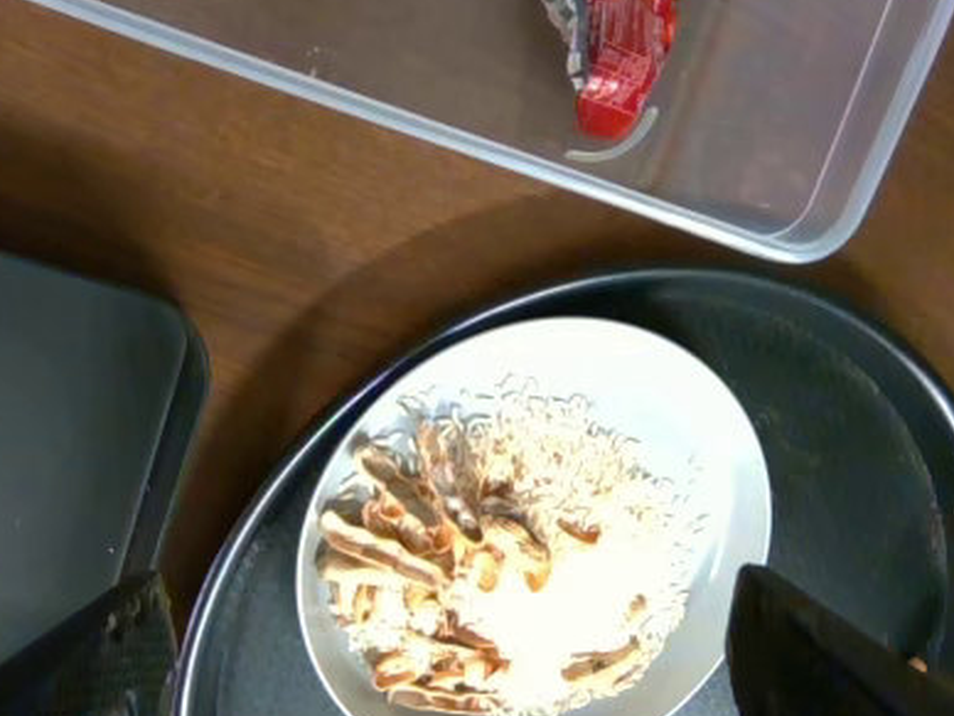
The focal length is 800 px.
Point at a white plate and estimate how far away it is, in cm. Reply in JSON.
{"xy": [660, 397], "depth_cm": 31.1}
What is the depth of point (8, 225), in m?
0.256
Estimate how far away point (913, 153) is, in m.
0.330
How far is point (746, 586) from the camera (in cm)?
9.3
